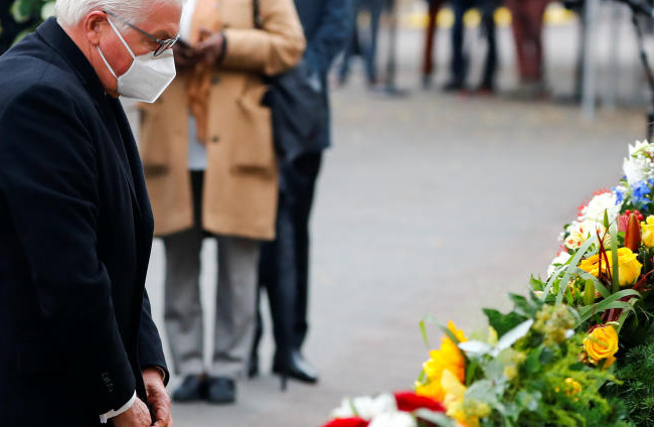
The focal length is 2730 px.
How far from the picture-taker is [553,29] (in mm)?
59898

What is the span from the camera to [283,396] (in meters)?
12.2

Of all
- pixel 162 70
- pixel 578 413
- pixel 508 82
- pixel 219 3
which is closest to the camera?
pixel 578 413

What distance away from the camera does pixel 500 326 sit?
500 centimetres

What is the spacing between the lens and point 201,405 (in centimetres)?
1191

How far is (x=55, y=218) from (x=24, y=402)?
447mm

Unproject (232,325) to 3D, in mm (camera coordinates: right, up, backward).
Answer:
(-415, -495, -12071)

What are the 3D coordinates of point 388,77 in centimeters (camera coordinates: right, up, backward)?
(75, 165, -3301)

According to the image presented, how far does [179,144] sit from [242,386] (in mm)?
1561

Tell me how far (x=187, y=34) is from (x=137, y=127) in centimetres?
56

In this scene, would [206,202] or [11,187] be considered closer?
[11,187]

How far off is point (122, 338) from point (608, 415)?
139 centimetres

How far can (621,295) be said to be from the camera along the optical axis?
5.90 meters

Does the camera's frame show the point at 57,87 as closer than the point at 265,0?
Yes

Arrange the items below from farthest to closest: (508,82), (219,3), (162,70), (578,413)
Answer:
1. (508,82)
2. (219,3)
3. (162,70)
4. (578,413)

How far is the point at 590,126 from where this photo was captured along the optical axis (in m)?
28.9

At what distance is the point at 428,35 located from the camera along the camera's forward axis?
33.3 metres

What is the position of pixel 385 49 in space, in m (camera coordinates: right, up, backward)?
(0.98, 2.73, -45.74)

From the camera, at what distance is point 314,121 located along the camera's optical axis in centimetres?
1206

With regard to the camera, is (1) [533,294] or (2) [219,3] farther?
(2) [219,3]

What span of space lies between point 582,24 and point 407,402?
2815cm

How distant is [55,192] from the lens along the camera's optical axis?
5.35 meters

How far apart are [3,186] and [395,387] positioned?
7281mm
